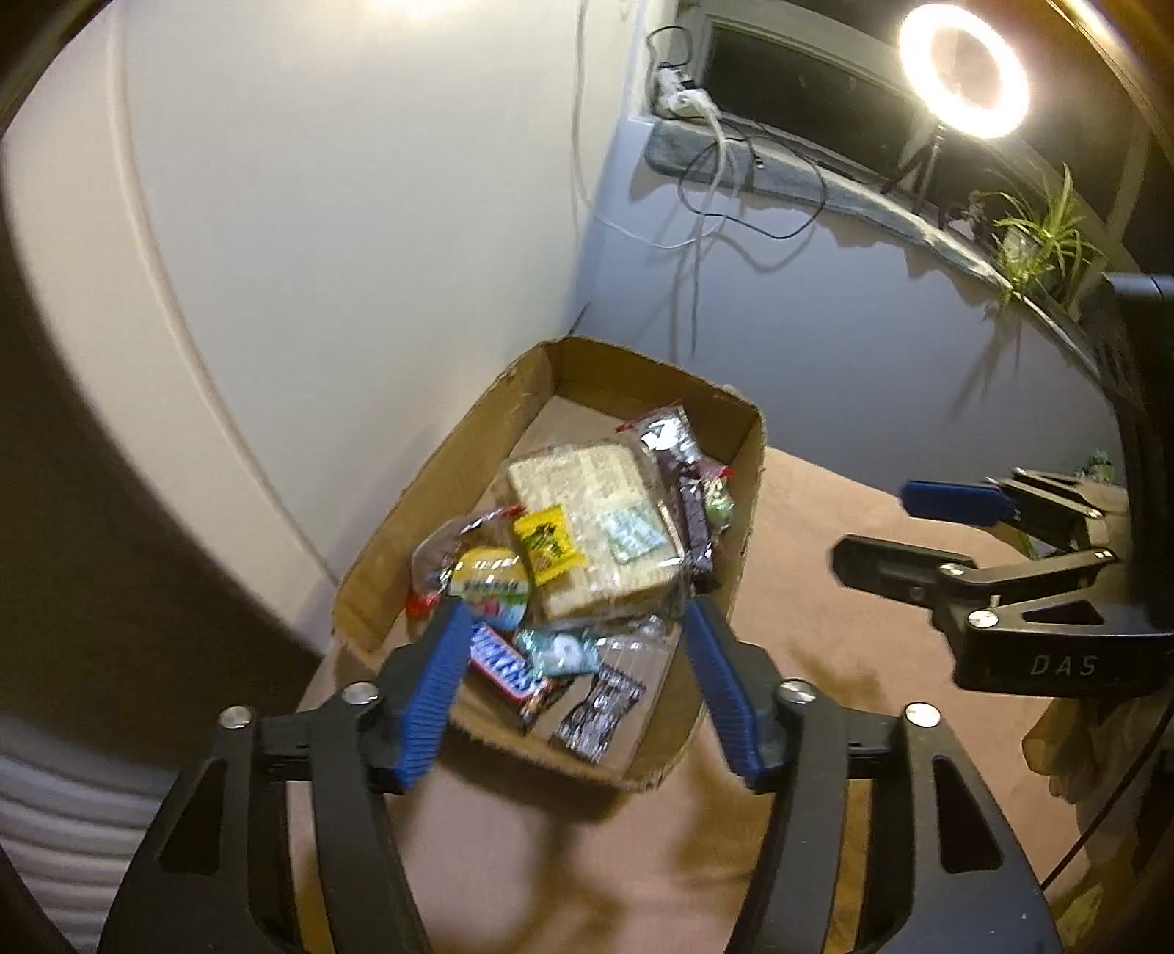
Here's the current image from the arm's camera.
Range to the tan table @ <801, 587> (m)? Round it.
It's roughly 0.28 m from the lens.
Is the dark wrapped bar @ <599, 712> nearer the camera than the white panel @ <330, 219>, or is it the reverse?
The white panel is in front.
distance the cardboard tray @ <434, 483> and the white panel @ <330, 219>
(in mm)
Estimated: 151 mm.
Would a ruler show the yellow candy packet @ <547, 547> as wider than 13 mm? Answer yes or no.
Yes
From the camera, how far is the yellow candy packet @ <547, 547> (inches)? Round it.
The camera is 9 in from the yellow candy packet @ <547, 547>.
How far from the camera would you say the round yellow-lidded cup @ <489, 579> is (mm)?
Close to 222 mm.
